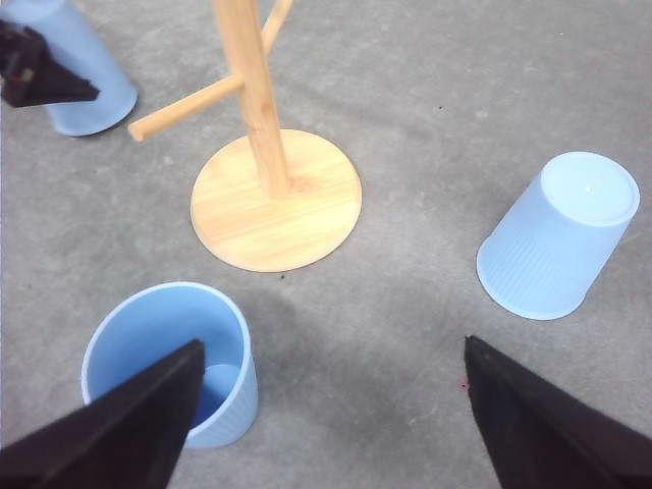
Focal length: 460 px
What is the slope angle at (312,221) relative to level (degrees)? 4
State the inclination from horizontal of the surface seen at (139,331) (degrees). 83
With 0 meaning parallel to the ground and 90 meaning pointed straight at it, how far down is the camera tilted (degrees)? 59
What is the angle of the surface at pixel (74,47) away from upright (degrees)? 3
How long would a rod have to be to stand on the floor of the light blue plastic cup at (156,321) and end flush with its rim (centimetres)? 10.7
